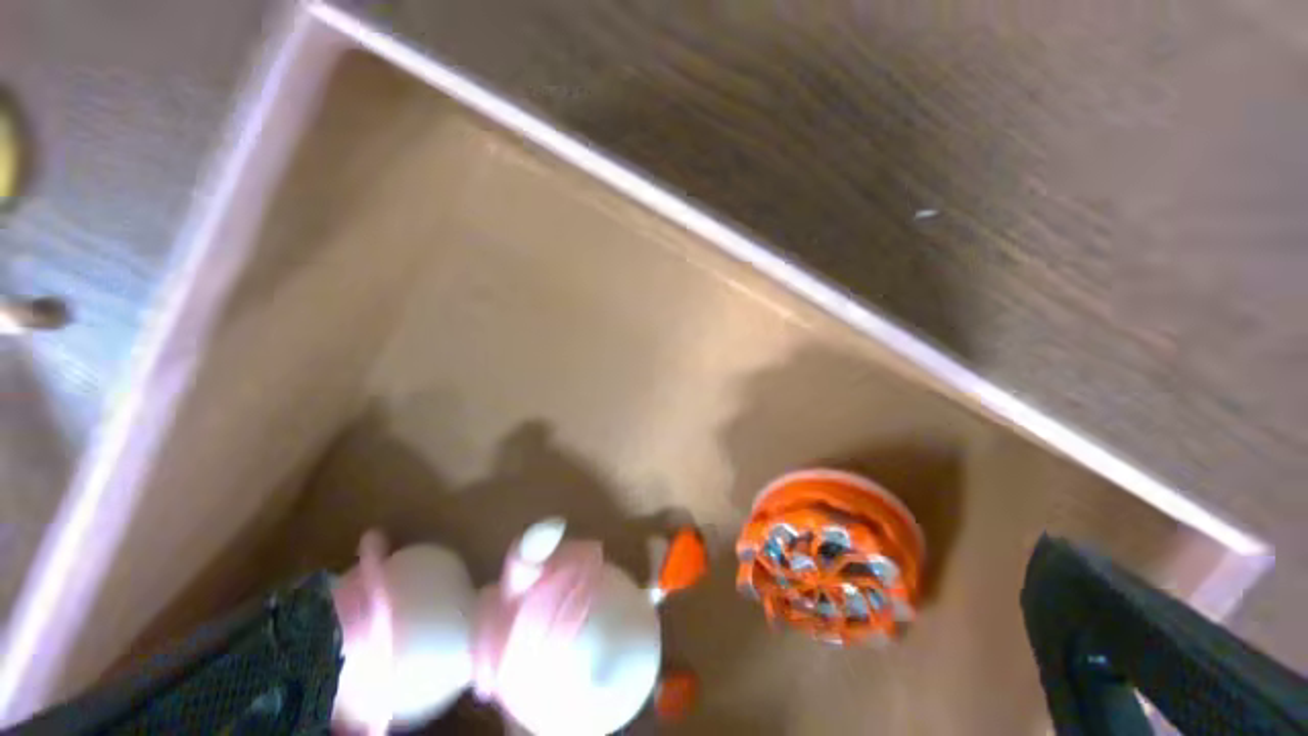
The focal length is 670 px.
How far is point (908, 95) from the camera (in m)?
0.202
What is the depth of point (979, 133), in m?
0.203
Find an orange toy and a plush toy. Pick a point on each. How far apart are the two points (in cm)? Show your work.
Orange toy: at (828, 544), depth ≈ 18.2 cm
Plush toy: at (546, 640), depth ≈ 18.4 cm
Offset across the image ≈ 8.3 cm
Depth offset = 18.4 - 18.2 = 0.2 cm
Total distance = sqrt(offset across the image^2 + depth offset^2) = sqrt(8.3^2 + 0.2^2) = 8.3 cm
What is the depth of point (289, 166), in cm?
21.6
